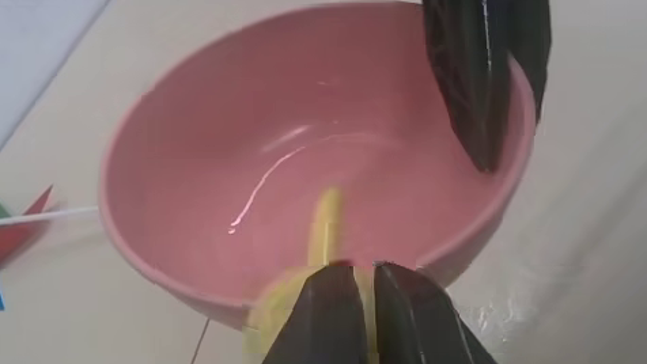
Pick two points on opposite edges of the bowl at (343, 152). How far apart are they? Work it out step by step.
Actual size ≈ 12.1 cm
Opposite edges: (100, 203), (535, 112)
Size in pixels = √((535 - 100)² + (203 - 112)²) = 444 px
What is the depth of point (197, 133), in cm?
19.8
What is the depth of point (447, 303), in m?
0.076
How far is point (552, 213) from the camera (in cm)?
32.1
